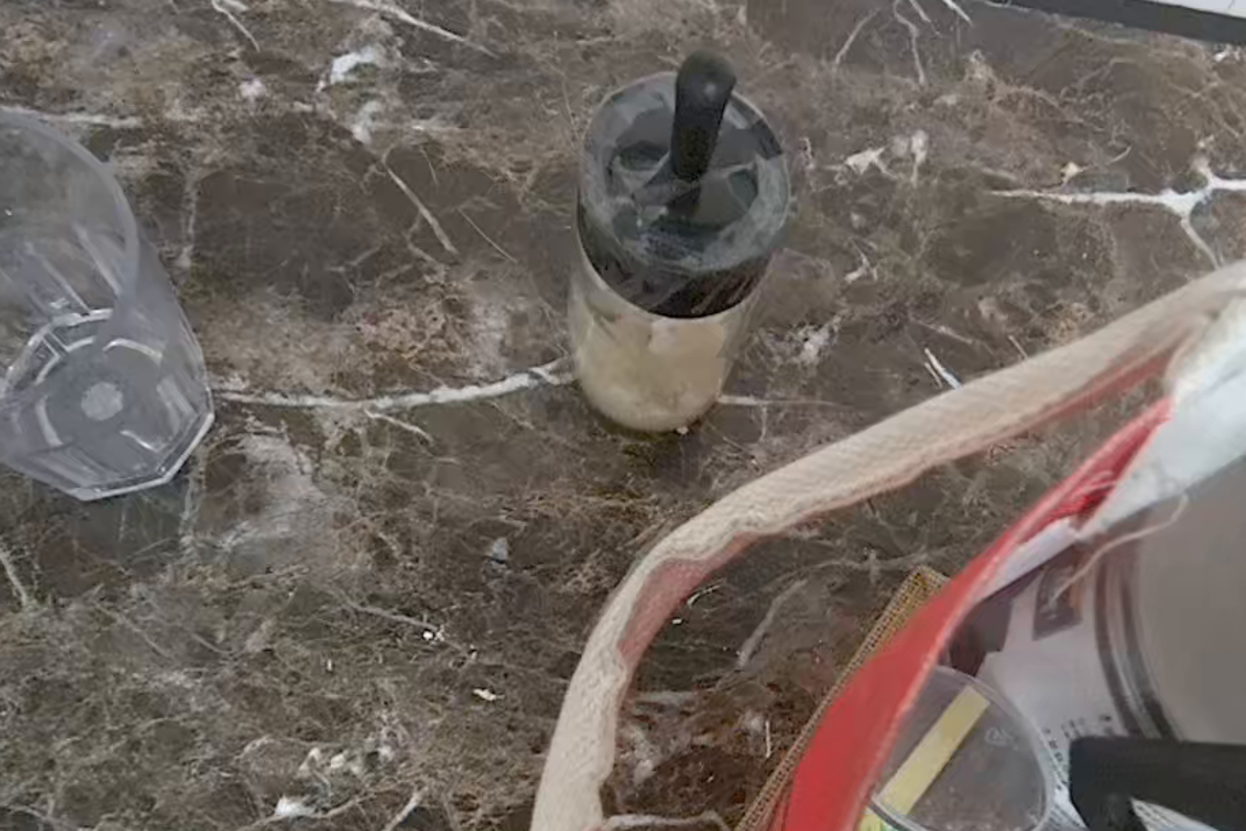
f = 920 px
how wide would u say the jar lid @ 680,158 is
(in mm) roughly 67mm
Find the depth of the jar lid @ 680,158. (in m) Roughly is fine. roughly 0.25m
